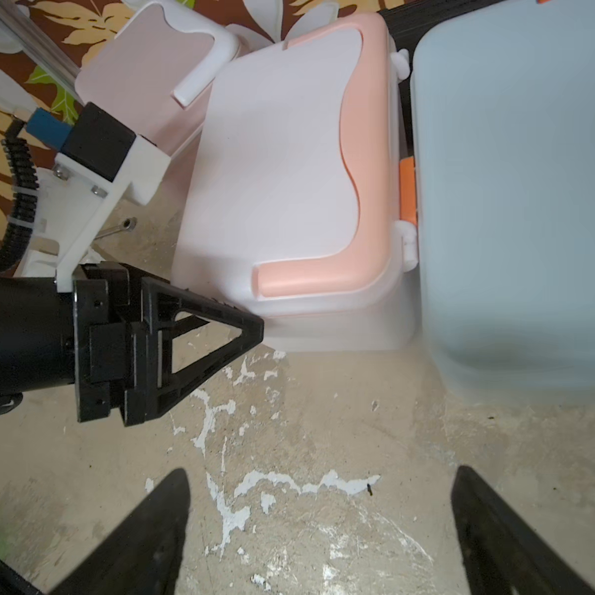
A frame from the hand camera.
### Determine if the end effector, advanced 0.039 m along its pointing direction, would still be short of the blue kit located at (566, 207). (Y/N)
Y

### The blue kit located at (566, 207) is the target. How far do I shift sideways and vertically to align?
right by 0.110 m, then up by 0.055 m

